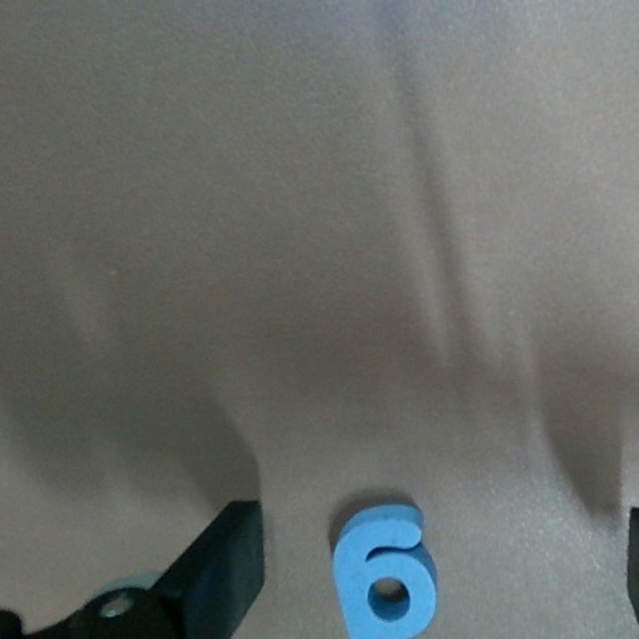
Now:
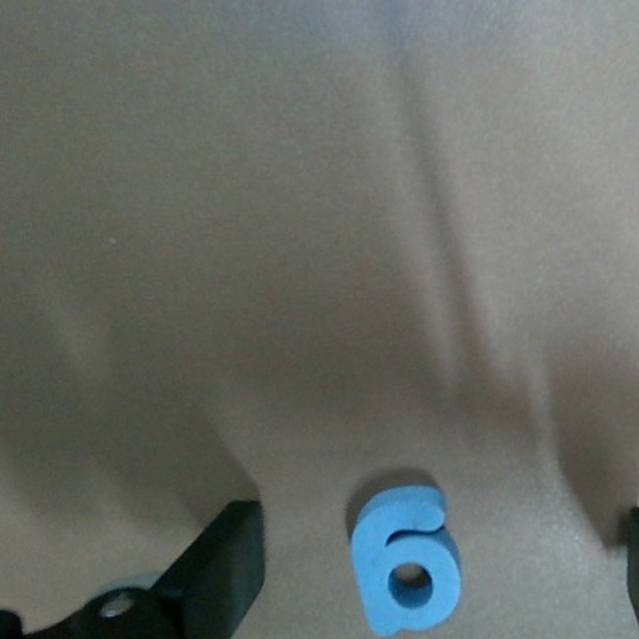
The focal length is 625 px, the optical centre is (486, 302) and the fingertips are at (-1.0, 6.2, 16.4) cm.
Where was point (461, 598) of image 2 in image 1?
[437, 612]
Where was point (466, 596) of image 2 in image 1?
[442, 610]
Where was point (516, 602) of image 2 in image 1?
[489, 616]
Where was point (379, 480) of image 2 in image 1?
[362, 500]
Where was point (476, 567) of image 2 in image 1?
[452, 581]
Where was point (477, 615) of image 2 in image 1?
[453, 628]
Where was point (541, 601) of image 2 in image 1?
[514, 613]
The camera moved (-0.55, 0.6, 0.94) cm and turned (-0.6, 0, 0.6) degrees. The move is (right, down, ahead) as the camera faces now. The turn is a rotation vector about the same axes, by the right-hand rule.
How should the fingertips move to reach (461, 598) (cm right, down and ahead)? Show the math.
In image 1: (437, 612)
Lens distortion: small
Without the rotation = (437, 612) rotated by (0.6, 0, -0.6) degrees = (440, 604)
Disparity in x = 440 - 461 = -21 px
Pixels from centre = 440 - 486 = -46 px
Depth = (focal length * move right - pixels from centre * move ahead) / disparity = (625 * (-0.55) - (-46) * 0.94) / (-21) = (-343.75 - (-43.24)) / (-21) = -300.51 / (-21) = 14.3 cm
Right of the camera = (x - centre x) * depth / focal length = (461 - 486) * 14.3 / 625 = -0.6 cm
Down from the camera = (y - centre y) * depth / focal length = (598 - 302) * 14.3 / 625 = 6.8 cm
From the fingertips = (right, down, depth) - fingertips = (-0.6, 6.8, 14.3) - (-1.0, 6.2, 16.4) = (0.4, 0.6, -2.1) cm
Between the fingers? yes
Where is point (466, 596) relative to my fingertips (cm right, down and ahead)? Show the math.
In image 1: (442, 610)
Lens distortion: small
Without the rotation = (442, 610) rotated by (0.6, 0, -0.6) degrees = (445, 602)
Disparity in x = 445 - 466 = -21 px
Pixels from centre = 445 - 486 = -41 px
Depth = (focal length * move right - pixels from centre * move ahead) / disparity = (625 * (-0.55) - (-41) * 0.94) / (-21) = (-343.75 - (-38.54)) / (-21) = -305.21 / (-21) = 14.5 cm
Right of the camera = (x - centre x) * depth / focal length = (466 - 486) * 14.5 / 625 = -0.5 cm
Down from the camera = (y - centre y) * depth / focal length = (596 - 302) * 14.5 / 625 = 6.8 cm
From the fingertips = (right, down, depth) - fingertips = (-0.5, 6.8, 14.5) - (-1.0, 6.2, 16.4) = (0.5, 0.6, -1.9) cm
Between the fingers? yes
